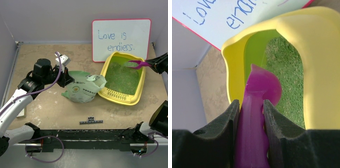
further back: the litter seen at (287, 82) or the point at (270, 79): the litter seen at (287, 82)
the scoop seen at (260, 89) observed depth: 17.8 centimetres
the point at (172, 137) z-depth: 3.3 centimetres
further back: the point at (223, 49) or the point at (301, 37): the point at (223, 49)
